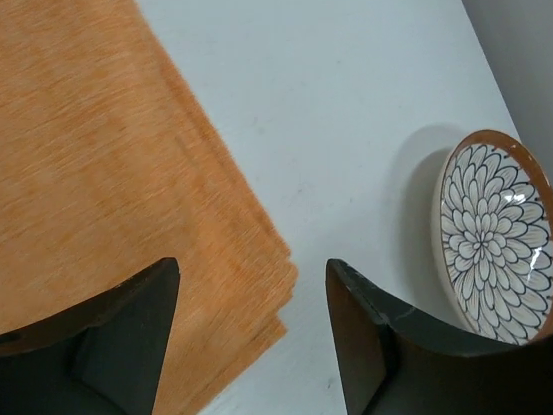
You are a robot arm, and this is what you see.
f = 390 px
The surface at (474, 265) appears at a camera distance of 15.0 in.
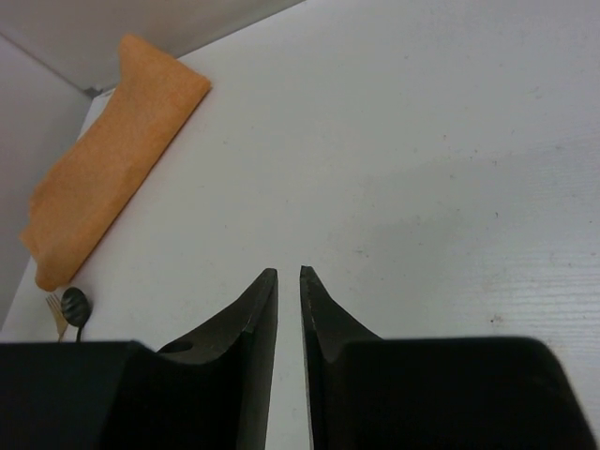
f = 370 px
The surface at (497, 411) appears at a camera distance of 1.2 in.
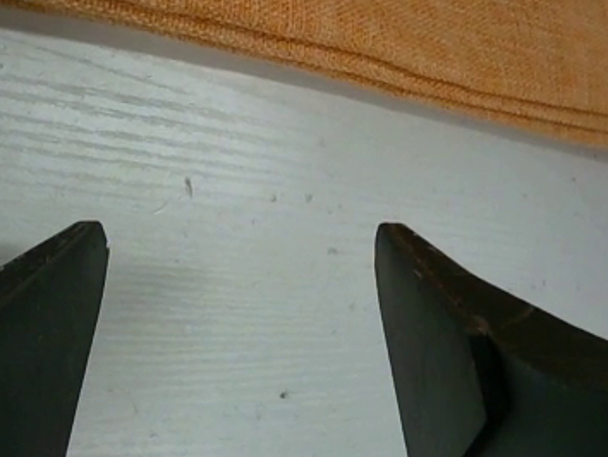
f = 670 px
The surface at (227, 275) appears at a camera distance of 8.0 in.
